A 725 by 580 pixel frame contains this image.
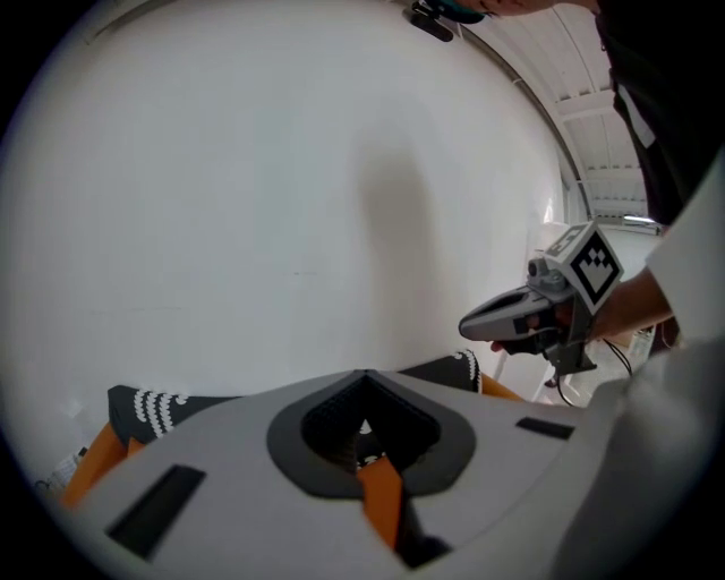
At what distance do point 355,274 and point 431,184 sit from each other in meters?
0.378

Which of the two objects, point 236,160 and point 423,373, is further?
point 423,373

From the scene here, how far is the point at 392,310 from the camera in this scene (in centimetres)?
50.8

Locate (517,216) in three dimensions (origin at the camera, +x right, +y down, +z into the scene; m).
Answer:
(0.815, -0.394, 0.685)

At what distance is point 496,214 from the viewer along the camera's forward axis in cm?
61.4

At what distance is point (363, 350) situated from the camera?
498mm

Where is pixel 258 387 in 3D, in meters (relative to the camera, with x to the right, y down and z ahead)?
(-0.288, 0.268, 0.390)

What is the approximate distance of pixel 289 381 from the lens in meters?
0.422

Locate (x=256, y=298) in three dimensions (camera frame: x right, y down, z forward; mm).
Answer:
(-247, 18, 357)

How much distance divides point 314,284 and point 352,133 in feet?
1.359

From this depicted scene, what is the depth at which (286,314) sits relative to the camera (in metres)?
0.390

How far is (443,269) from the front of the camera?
55.0cm

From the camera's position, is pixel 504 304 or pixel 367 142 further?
pixel 367 142

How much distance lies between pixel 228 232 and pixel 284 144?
0.798ft

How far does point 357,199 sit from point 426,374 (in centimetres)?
63.7

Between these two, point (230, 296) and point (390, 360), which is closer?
point (230, 296)

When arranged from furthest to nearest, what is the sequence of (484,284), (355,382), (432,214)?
(484,284), (432,214), (355,382)

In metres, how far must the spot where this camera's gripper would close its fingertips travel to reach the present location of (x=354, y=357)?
0.409

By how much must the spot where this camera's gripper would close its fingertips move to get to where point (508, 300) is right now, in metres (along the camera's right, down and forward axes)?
(0.175, -0.041, 0.069)

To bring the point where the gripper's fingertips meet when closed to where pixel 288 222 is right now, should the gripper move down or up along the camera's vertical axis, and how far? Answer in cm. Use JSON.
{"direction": "up", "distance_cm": 20.8}

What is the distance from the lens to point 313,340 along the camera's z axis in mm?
430

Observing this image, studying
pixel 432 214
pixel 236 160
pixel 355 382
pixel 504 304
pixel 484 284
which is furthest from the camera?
pixel 484 284

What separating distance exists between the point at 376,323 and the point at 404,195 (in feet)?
1.252

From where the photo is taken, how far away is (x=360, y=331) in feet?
1.575

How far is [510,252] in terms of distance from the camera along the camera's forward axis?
2.287ft

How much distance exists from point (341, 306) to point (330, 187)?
11.79 inches

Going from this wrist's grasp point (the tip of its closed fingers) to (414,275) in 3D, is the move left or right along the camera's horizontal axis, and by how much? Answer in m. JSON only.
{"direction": "right", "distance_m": 0.146}
